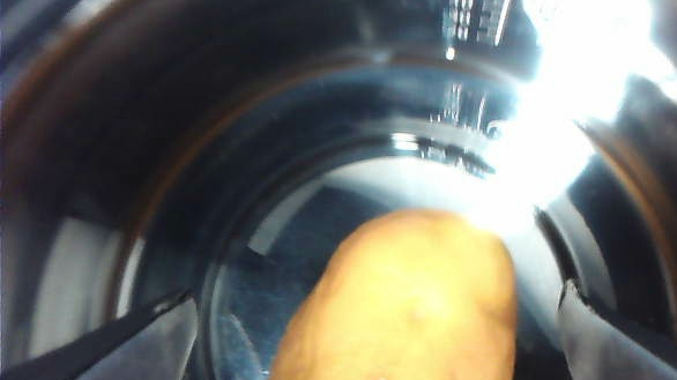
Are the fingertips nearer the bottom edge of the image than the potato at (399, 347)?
No.

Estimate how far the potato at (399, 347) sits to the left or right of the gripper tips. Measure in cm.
0.5 cm right.

